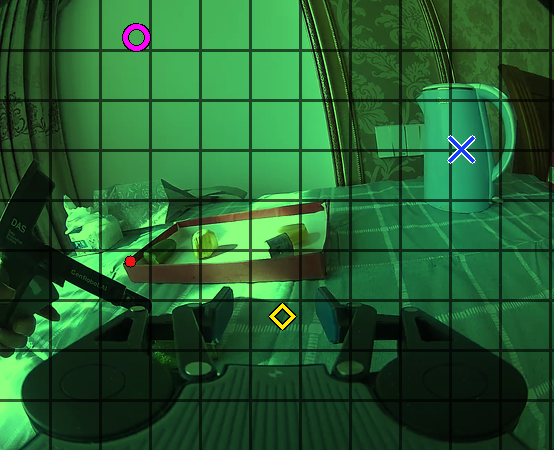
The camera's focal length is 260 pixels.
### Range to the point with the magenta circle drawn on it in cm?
71.7

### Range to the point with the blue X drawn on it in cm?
34.7

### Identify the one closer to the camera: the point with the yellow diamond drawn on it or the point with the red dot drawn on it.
point with the yellow diamond drawn on it

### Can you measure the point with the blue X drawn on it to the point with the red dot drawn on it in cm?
59.6

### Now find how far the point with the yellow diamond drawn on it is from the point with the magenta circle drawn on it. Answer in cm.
113.8

